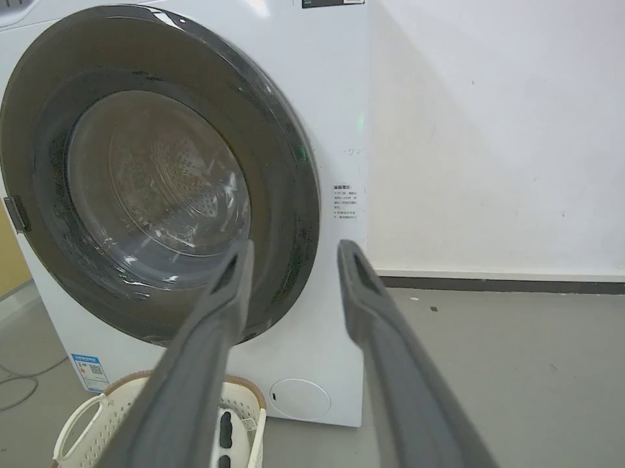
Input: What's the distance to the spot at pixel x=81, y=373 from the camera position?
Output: 65.1 centimeters
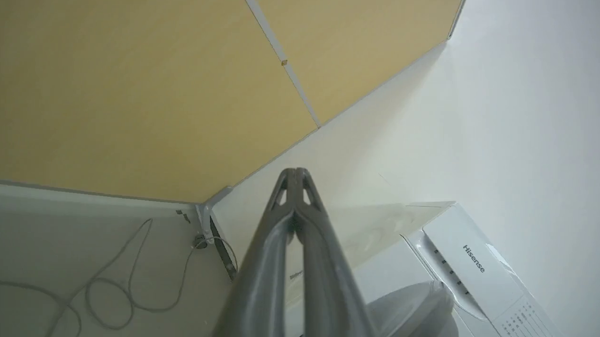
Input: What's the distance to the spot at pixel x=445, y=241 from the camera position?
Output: 46.3 centimeters
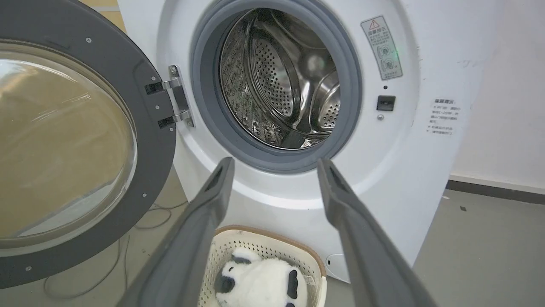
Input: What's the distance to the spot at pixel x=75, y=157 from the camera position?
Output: 32.9 centimeters
